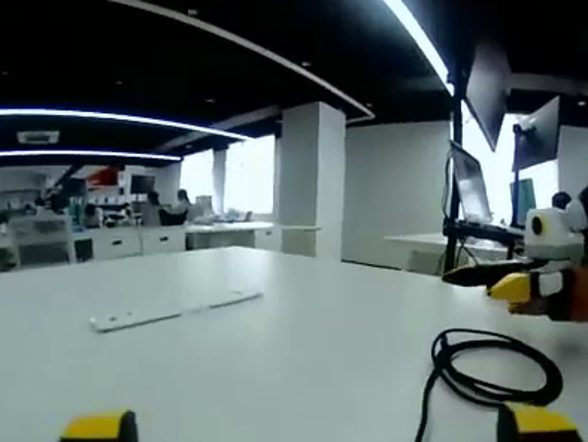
1. Distance between the coil at pixel column 499, row 365 and pixel column 540, row 233 please
roughly 0.167 meters
2. please estimate depth for the round white table at pixel column 188, row 375
roughly 0.249 meters
3. What's the spatial distance between pixel column 382, row 36 and the round white table at pixel column 188, row 375?
roughly 3.510 meters
